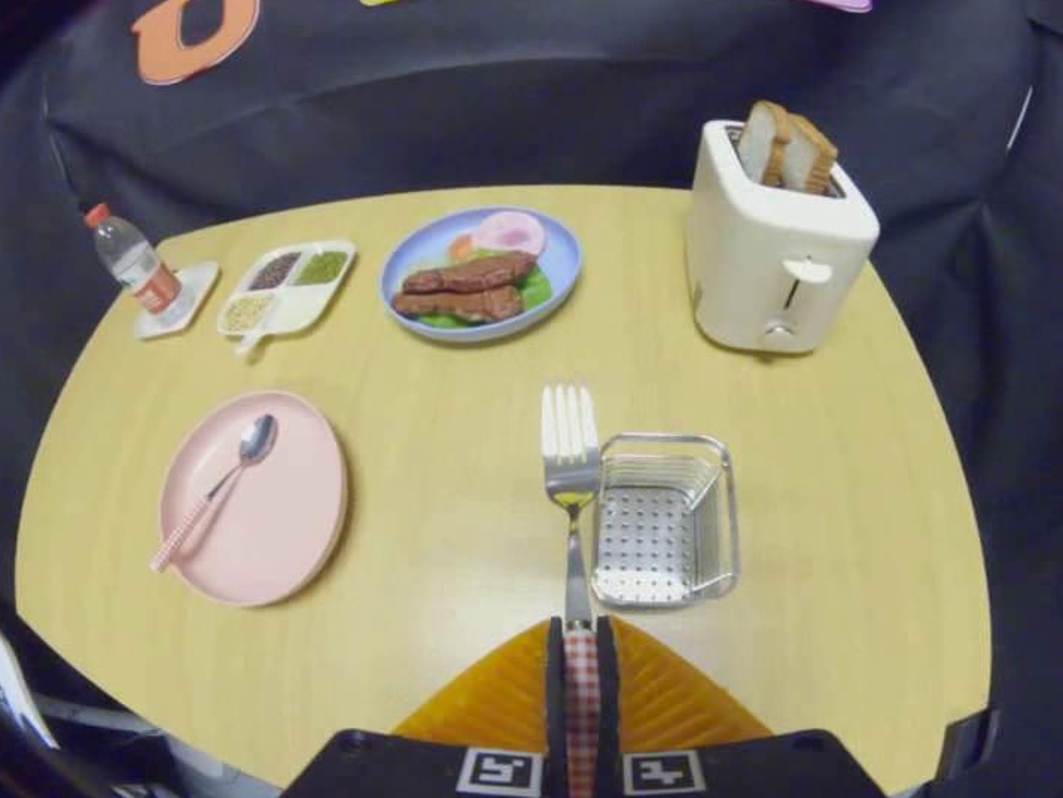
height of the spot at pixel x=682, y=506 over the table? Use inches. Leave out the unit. 0.7
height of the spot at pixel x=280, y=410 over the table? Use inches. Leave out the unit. 0.7
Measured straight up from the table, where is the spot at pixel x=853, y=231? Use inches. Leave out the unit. 6.8
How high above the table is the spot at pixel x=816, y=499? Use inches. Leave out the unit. 0.0
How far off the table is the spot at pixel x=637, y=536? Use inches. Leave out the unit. 0.9
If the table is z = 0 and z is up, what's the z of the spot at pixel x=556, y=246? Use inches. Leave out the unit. 0.9
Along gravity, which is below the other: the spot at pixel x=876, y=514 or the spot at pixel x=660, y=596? spot at pixel x=876, y=514
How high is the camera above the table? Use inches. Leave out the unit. 13.3
